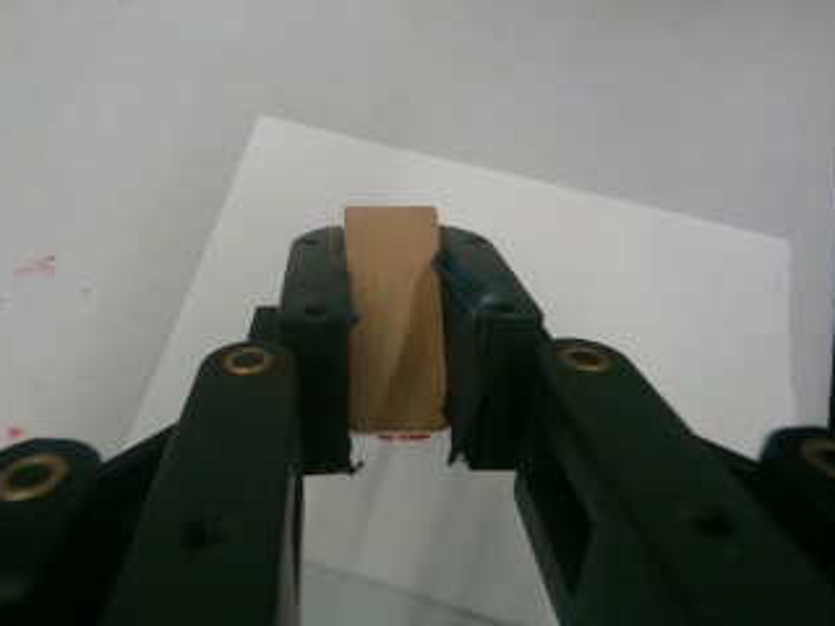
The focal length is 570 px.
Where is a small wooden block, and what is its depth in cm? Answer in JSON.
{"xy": [397, 348], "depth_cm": 10.0}
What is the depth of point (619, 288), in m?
0.140
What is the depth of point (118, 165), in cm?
15.5
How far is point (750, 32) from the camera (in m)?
0.161
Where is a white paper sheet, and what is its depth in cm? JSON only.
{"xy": [651, 280], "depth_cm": 14.0}
